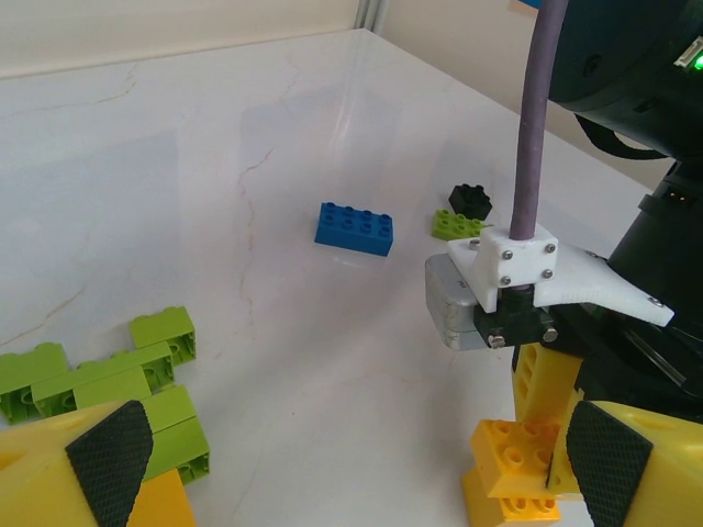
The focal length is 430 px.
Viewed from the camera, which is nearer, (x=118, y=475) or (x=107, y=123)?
(x=118, y=475)

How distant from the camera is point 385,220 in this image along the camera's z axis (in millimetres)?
370

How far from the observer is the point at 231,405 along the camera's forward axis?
0.25 m

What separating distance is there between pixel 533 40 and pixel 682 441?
0.10 metres

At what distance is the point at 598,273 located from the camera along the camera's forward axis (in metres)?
0.16

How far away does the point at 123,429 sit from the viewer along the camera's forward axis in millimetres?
85

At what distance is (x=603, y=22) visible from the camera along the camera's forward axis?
12.2cm

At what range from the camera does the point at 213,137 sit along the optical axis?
43.1cm

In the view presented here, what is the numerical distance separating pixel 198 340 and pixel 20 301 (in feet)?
0.36

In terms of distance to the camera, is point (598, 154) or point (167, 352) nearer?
point (167, 352)

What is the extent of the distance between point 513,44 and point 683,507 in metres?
0.74

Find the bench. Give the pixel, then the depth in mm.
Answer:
[220,143], 427 mm

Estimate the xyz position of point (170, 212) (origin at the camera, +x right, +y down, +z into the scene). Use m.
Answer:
(-0.146, -0.041, 0.347)

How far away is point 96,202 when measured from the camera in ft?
1.10

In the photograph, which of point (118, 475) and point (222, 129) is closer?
point (118, 475)

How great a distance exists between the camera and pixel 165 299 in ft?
0.96

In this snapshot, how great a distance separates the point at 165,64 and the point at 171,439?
1.519ft

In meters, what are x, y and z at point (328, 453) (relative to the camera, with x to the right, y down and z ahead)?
(-0.013, 0.110, 0.247)
